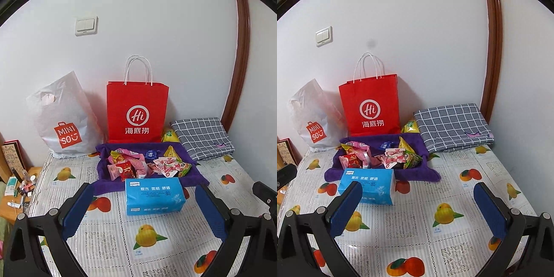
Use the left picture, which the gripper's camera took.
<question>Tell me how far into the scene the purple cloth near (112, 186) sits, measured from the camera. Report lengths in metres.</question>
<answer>0.359 metres</answer>
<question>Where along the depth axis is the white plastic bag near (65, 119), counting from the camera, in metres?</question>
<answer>0.390 metres</answer>
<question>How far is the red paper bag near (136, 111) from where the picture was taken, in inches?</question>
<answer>18.7 inches</answer>
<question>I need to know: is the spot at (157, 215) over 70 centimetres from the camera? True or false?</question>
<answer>False</answer>
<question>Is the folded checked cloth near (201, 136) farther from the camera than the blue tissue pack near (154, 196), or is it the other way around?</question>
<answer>The folded checked cloth</answer>
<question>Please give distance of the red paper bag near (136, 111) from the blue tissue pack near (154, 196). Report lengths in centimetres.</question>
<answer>30.3 centimetres</answer>
